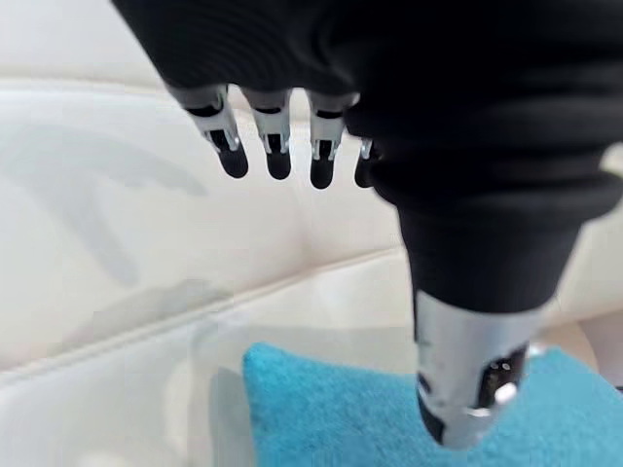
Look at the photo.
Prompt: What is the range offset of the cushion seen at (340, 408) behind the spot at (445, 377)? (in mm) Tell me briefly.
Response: About 114 mm further away.

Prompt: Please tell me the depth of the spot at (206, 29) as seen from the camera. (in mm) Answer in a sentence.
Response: Its depth is about 58 mm.

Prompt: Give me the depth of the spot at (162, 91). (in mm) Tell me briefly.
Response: Roughly 234 mm from the viewpoint.

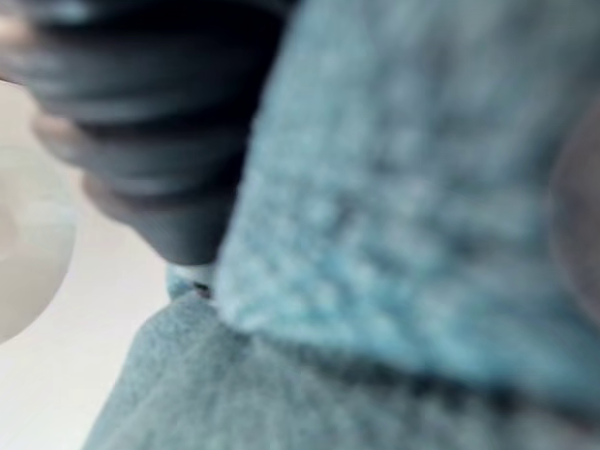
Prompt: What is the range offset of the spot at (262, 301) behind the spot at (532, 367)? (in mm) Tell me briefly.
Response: About 30 mm further away.

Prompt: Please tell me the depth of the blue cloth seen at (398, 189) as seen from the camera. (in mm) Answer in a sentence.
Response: Its depth is about 44 mm.

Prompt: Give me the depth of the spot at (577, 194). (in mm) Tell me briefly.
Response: Roughly 54 mm from the viewpoint.

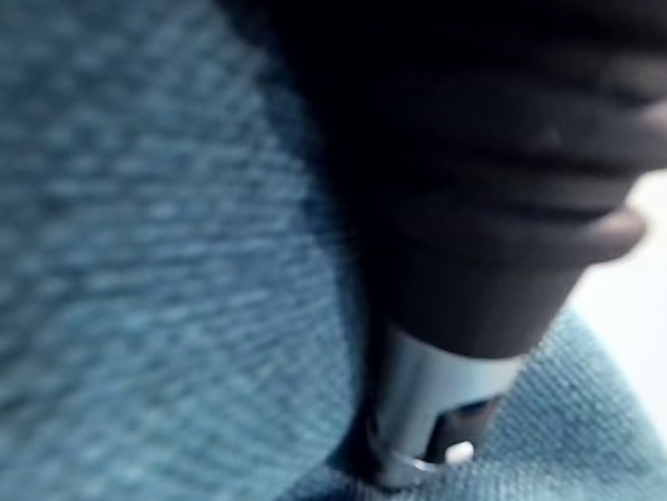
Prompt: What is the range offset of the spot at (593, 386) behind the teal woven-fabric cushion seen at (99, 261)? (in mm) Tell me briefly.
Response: About 48 mm further away.

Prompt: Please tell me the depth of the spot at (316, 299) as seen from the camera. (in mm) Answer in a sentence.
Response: Its depth is about 63 mm.

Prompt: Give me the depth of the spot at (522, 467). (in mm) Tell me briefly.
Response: Roughly 84 mm from the viewpoint.

